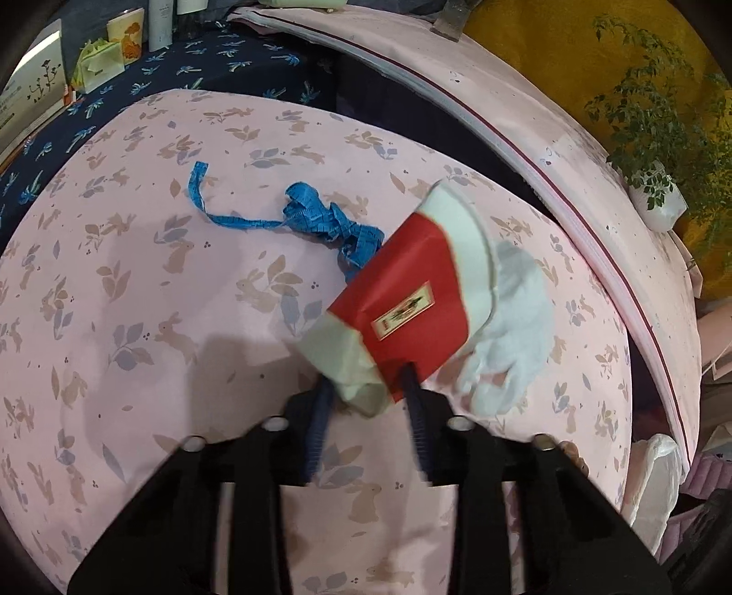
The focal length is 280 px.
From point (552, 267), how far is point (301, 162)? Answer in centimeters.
Approximately 23 centimeters.
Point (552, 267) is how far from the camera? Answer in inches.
Around 9 inches.
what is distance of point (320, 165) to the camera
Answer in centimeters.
19 centimeters or so.
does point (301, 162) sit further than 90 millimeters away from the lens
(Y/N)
Y.
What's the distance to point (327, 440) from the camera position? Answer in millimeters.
Close to 118 millimeters.
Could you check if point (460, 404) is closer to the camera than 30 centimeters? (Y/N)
Y.
